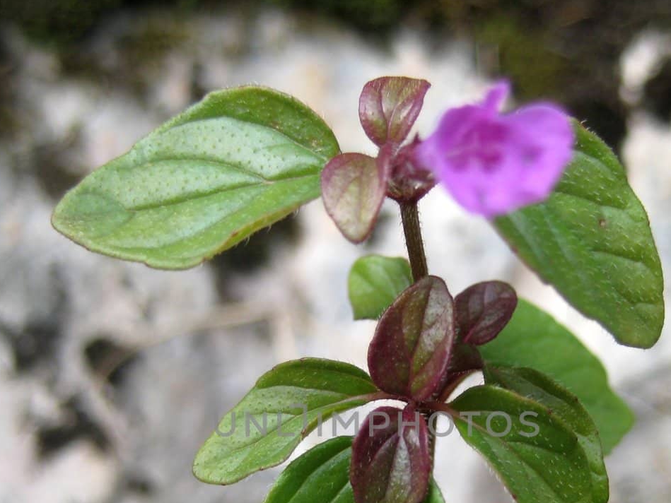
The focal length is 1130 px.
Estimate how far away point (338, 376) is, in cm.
9.3
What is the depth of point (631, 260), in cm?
8.8
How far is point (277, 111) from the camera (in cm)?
9.2
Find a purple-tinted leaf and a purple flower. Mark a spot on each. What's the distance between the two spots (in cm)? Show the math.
Purple-tinted leaf: at (413, 341), depth ≈ 8.9 cm
Purple flower: at (498, 152), depth ≈ 8.0 cm
Gap across the image ≈ 1.4 cm
Depth gap = 8.9 - 8.0 = 0.9 cm
Total distance = √(gap across the image² + depth gap²) = √(1.4² + 0.9²) = 1.7 cm
